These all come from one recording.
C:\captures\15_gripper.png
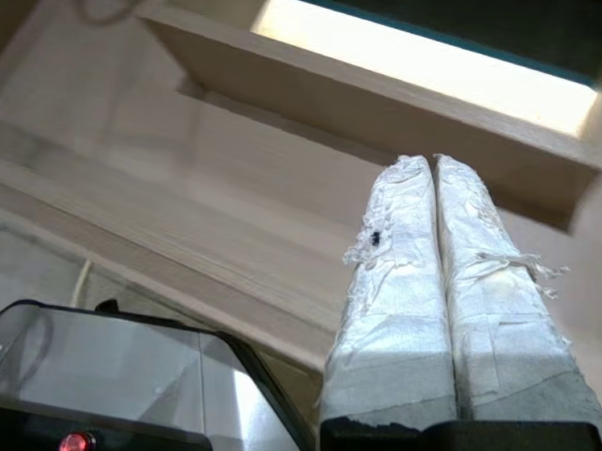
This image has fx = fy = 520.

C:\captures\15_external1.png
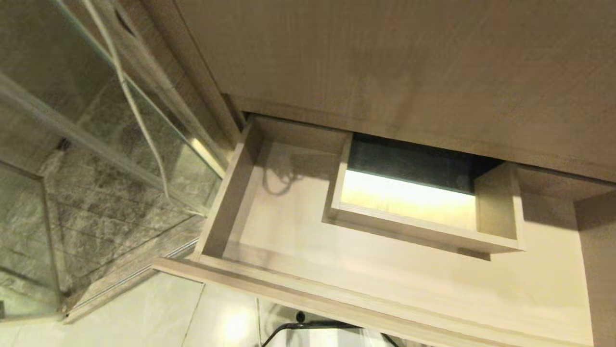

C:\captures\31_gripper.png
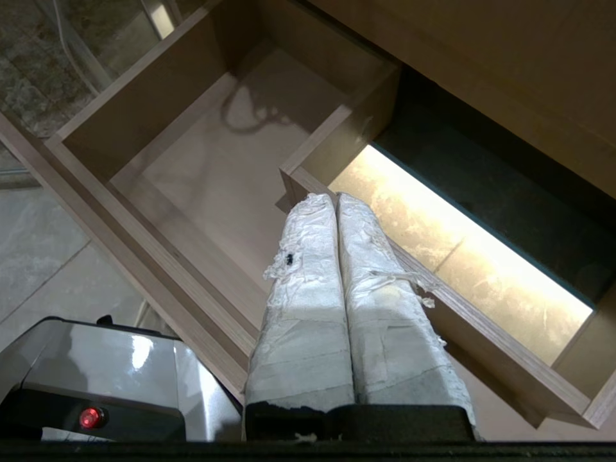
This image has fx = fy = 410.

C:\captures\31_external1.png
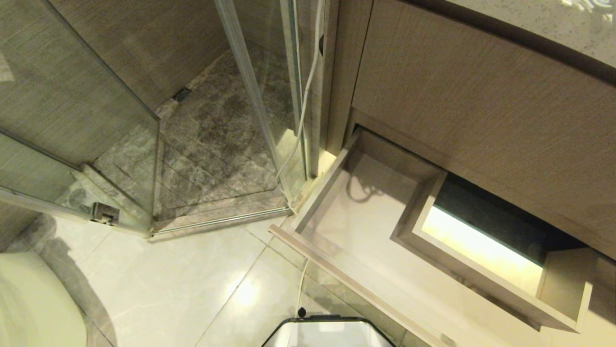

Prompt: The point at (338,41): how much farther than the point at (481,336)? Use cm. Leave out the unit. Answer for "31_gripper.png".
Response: 11

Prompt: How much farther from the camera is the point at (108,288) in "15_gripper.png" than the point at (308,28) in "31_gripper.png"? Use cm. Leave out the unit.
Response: 26

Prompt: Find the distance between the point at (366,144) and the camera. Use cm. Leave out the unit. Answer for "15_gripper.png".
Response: 54

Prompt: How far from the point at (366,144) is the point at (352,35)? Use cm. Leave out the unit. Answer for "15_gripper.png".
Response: 18

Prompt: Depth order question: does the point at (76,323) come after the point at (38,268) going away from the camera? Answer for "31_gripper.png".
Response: No

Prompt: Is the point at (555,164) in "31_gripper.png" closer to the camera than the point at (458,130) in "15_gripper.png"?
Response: No

